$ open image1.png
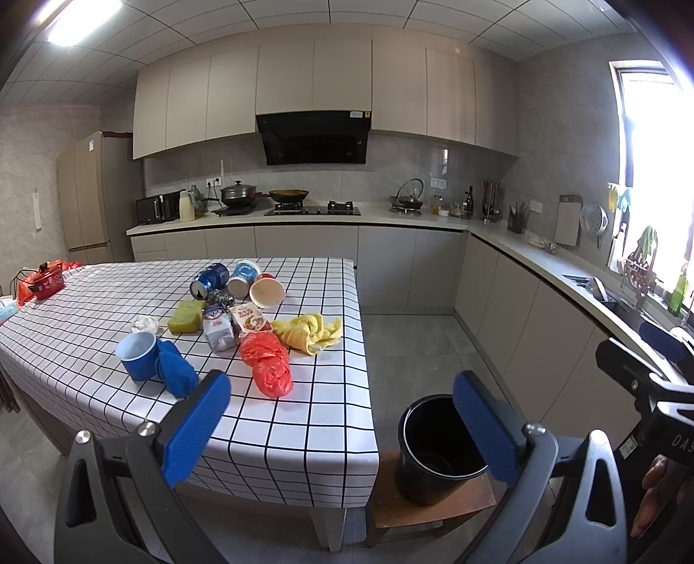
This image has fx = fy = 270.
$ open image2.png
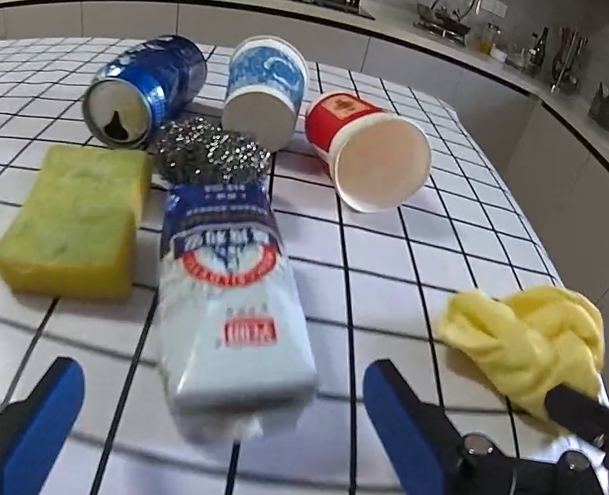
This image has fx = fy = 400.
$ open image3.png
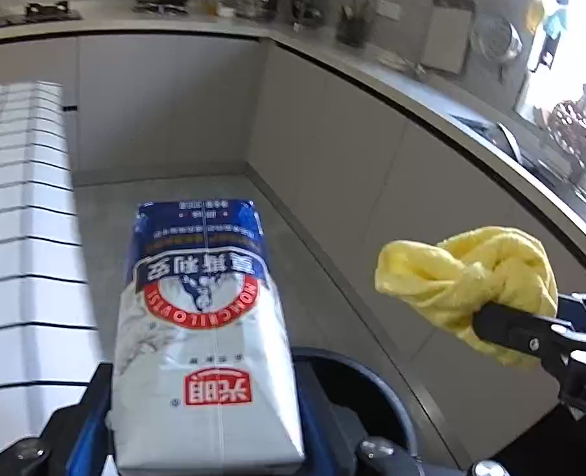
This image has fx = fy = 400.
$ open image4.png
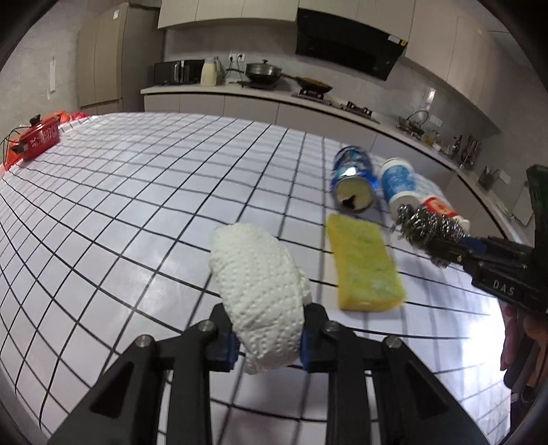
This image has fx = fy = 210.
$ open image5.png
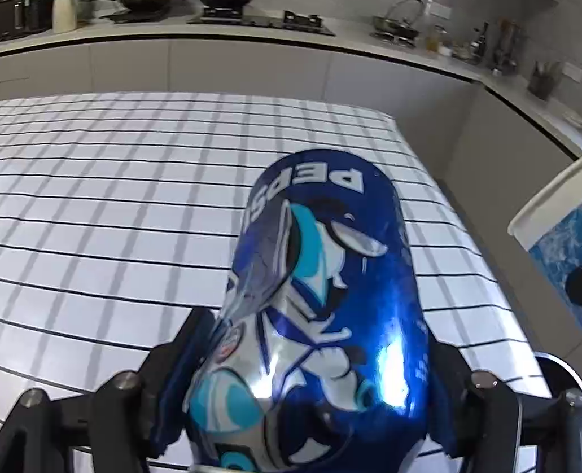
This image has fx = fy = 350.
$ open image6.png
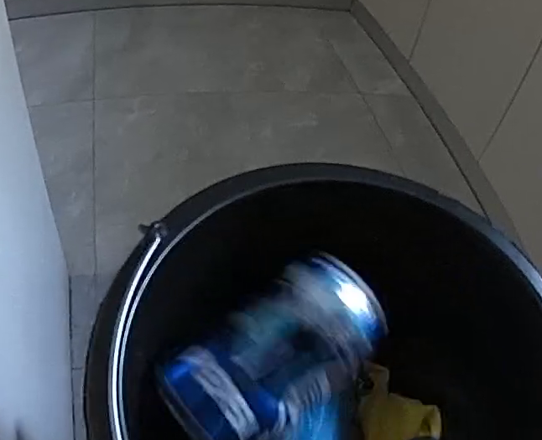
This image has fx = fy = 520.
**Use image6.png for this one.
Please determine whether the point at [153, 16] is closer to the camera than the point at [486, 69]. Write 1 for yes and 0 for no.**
0

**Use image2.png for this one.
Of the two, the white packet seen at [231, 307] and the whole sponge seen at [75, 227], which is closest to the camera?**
The white packet

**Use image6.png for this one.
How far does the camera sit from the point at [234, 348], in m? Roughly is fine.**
0.3 m

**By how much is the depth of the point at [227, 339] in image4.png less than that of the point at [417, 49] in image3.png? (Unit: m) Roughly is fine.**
1.6 m

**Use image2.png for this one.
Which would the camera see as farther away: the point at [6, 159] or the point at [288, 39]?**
The point at [288, 39]

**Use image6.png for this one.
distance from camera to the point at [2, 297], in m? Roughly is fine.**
0.4 m

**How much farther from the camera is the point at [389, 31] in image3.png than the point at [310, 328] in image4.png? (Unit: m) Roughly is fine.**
1.7 m

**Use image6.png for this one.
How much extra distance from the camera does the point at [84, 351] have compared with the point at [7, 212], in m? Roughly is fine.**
0.4 m

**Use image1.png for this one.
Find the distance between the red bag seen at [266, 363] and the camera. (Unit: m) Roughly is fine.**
0.3 m

